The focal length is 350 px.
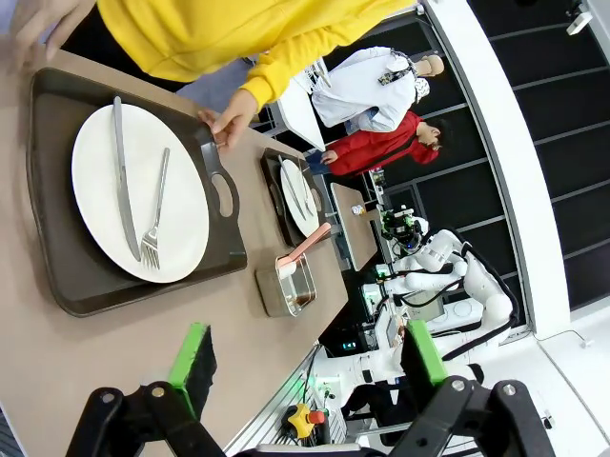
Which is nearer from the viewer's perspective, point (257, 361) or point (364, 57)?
point (257, 361)

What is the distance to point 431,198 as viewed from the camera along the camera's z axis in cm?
410.1

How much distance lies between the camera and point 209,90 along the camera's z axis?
2.328 m

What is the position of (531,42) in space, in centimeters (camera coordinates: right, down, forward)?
(283.9, -239.2, 317.6)

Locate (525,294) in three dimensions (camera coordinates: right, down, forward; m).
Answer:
(2.903, 0.799, 3.847)

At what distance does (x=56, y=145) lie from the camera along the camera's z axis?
317 millimetres

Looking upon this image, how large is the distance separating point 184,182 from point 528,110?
4298mm

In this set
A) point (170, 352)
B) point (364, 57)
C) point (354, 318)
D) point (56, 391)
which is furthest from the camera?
point (354, 318)

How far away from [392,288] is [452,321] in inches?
86.03

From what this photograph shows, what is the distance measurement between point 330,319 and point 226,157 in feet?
1.900

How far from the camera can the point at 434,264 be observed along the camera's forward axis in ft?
4.249

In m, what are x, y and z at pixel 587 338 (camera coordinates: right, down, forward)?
(3.346, 1.237, 2.959)

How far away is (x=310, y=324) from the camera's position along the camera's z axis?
2.860 feet

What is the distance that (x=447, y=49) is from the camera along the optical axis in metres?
3.618

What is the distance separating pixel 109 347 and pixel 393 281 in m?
2.044

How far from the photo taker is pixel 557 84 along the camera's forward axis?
10.439 ft

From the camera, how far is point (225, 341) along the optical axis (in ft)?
1.723

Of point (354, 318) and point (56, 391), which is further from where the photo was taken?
point (354, 318)

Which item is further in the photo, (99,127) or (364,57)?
(364,57)

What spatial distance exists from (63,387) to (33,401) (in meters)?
0.038

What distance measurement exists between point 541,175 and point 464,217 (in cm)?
114.3

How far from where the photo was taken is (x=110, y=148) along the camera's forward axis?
387mm

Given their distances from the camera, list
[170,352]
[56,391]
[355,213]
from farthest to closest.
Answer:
[355,213] → [170,352] → [56,391]
